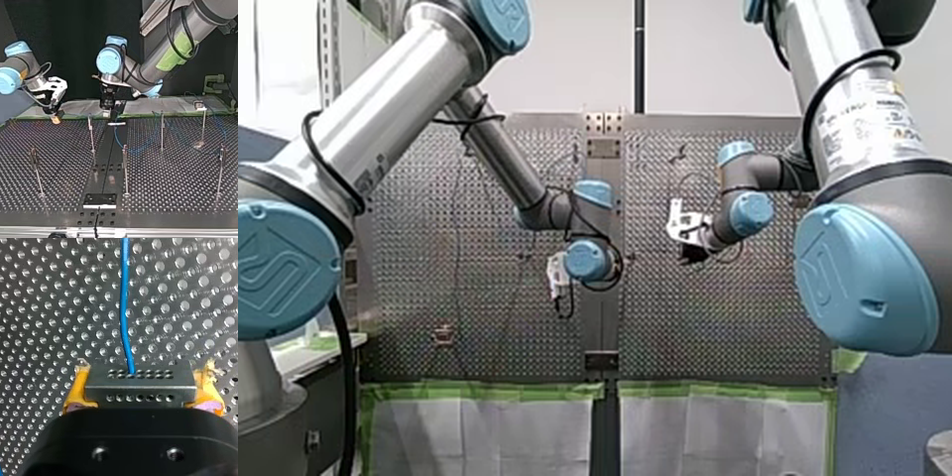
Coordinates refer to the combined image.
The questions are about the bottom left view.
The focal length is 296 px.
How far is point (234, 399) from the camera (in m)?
0.302
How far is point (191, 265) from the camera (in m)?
0.275
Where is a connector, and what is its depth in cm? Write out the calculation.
Position in the image: (138, 393)
Endpoints: (84, 384), (194, 384)
Apparent size = 194 - 84 = 110 px
Physical size ≈ 4.1 cm
Distance = focal length * physical size / apparent size = 296 * 4.1 / 110 = 11.0 cm
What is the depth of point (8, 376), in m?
0.405
